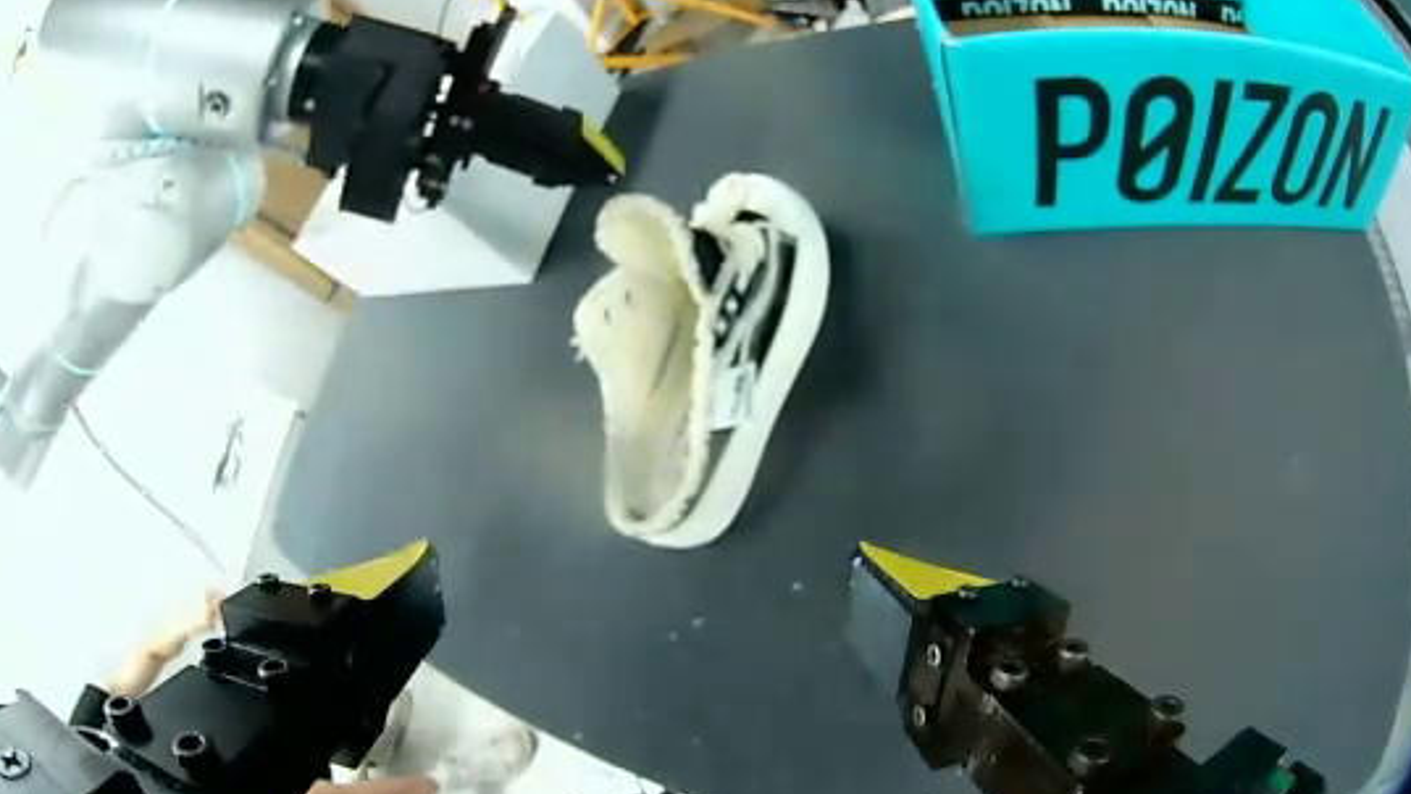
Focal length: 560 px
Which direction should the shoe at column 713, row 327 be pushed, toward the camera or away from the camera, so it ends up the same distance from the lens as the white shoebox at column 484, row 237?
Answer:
away from the camera
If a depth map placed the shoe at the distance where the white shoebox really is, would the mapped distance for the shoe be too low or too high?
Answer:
too high
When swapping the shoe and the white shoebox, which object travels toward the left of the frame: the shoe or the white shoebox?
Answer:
the shoe
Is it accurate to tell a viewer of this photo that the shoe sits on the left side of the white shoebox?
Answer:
no
